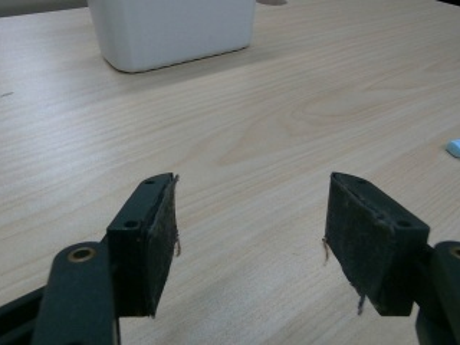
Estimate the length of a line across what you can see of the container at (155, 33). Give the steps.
True span ≈ 14.1 cm
Edge pixels: (97, 35), (250, 35)
Span in pixels = 250 - 97 = 153 px
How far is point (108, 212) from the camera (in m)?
0.155
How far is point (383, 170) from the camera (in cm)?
18.8
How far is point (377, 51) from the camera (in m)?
0.334
